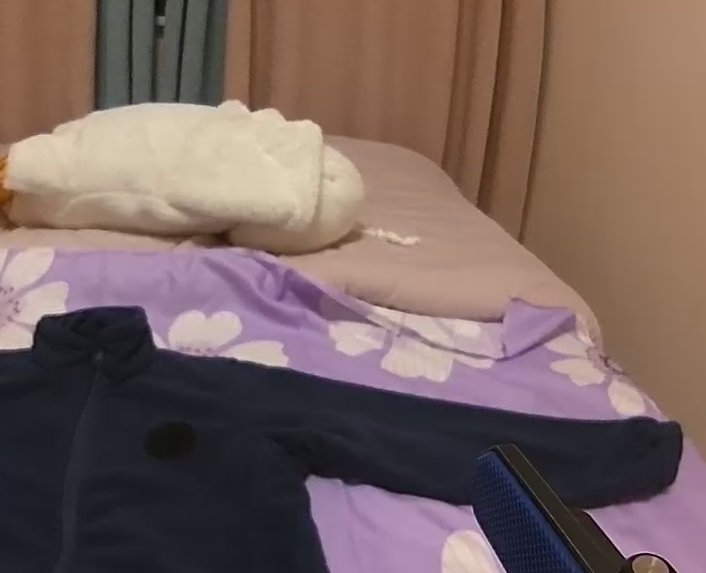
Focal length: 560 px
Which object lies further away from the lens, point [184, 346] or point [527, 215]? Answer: Point [527, 215].
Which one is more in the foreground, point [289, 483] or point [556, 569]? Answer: Point [556, 569].
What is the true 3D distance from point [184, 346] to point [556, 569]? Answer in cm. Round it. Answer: Approximately 59 cm.
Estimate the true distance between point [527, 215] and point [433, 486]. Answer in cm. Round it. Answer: Approximately 126 cm.
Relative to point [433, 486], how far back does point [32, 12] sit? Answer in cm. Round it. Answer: Approximately 75 cm.
